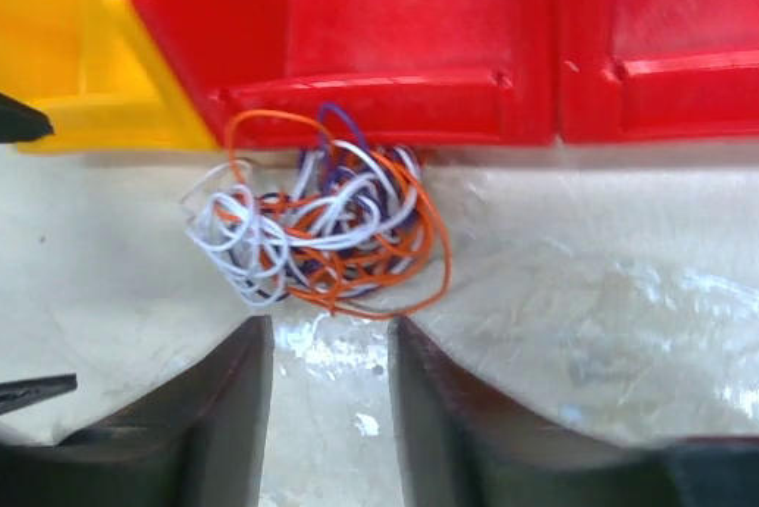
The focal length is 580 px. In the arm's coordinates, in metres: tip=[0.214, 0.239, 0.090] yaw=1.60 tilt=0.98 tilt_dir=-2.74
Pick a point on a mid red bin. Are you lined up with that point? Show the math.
Mid red bin: at (397, 9)
Where the gripper would land if lowered vertically: (430, 308)
Offset right in the picture ≈ -0.010 m
Offset up in the picture ≈ 0.111 m
Picture right, in the arm's axes = (cos(yaw), sin(yaw)) = (cos(1.60), sin(1.60)) = (-0.029, 1.000)
Picture up, in the arm's axes = (-sin(yaw), cos(yaw)) = (-1.000, -0.029)
Move = offset right × picture right + offset up × picture up = -0.010 × (-0.029, 1.000) + 0.111 × (-1.000, -0.029) = (-0.111, -0.013) m
Goal = tip + move = (0.214, 0.239) + (-0.111, -0.013) = (0.103, 0.226) m
Length of the move = √((-0.111)² + (-0.013)²) = 0.112 m
Lined up (within 0.02 m)? 0.112 ≥ 0.02, so no
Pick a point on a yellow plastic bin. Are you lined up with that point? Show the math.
Yellow plastic bin: at (18, 0)
Where the gripper would land if lowered vertically: (430, 308)
Offset right in the picture ≈ -0.173 m
Offset up in the picture ≈ 0.134 m
Picture right, in the arm's axes = (cos(yaw), sin(yaw)) = (cos(1.60), sin(1.60)) = (-0.029, 1.000)
Picture up, in the arm's axes = (-sin(yaw), cos(yaw)) = (-1.000, -0.029)
Move = offset right × picture right + offset up × picture up = -0.173 × (-0.029, 1.000) + 0.134 × (-1.000, -0.029) = (-0.129, -0.177) m
Goal = tip + move = (0.214, 0.239) + (-0.129, -0.177) = (0.085, 0.062) m
Length of the move = √((-0.129)² + (-0.177)²) = 0.219 m
Lined up (within 0.02 m)? 0.219 ≥ 0.02, so no
